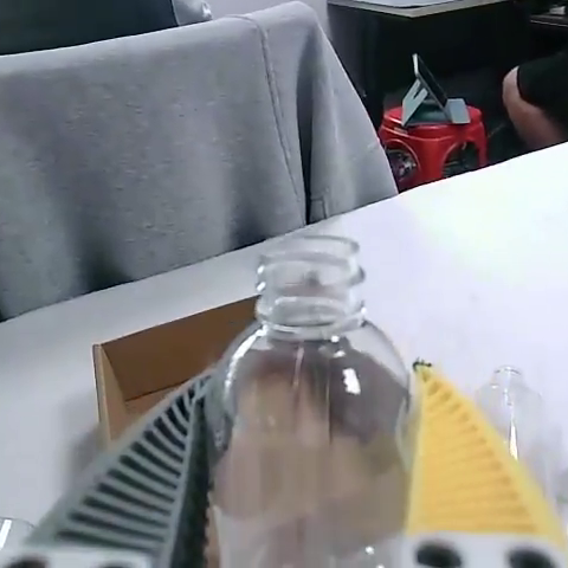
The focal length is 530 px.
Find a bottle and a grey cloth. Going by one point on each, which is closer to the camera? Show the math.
Bottle: pixel (310, 399), depth: about 9.7 cm
Grey cloth: pixel (76, 170), depth: about 40.5 cm
Comparison: 9.7 < 40.5
Closer to the camera: bottle
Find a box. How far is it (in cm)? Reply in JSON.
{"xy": [141, 366], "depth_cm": 33.5}
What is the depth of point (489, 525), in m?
0.08
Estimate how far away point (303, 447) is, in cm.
9.9
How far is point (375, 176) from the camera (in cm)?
54.2
